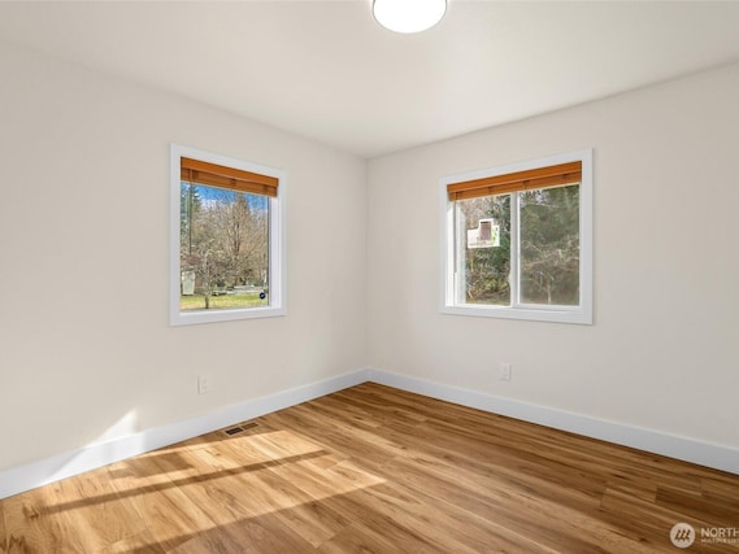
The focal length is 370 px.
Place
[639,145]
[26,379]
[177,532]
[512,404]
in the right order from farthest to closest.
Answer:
[512,404] → [639,145] → [26,379] → [177,532]

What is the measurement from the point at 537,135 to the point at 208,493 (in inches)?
133

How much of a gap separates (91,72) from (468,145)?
2853 mm

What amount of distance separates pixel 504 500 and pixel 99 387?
8.24ft

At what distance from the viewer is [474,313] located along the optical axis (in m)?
3.39

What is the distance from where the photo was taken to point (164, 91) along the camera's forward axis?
267 cm

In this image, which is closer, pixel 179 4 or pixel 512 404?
pixel 179 4

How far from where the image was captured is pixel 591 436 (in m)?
2.75

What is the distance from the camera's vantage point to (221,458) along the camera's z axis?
8.14ft

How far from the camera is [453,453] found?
8.32ft

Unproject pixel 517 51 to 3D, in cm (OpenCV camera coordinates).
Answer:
(86, -131, 216)

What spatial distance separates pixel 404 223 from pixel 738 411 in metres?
2.86

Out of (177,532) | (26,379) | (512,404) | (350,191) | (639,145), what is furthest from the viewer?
(350,191)

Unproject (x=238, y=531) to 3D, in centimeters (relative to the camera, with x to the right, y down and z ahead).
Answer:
(-62, 121, 179)

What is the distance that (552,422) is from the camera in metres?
2.94

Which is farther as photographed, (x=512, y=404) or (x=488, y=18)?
(x=512, y=404)

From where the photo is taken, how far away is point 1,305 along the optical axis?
2.06 meters

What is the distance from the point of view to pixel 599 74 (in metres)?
2.38

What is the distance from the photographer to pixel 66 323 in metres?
2.27

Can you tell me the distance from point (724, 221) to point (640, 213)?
0.43 metres

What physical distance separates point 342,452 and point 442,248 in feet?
6.62

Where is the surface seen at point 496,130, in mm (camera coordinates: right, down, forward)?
(1113, -1280, 3251)

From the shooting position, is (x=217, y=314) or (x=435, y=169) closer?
(x=217, y=314)
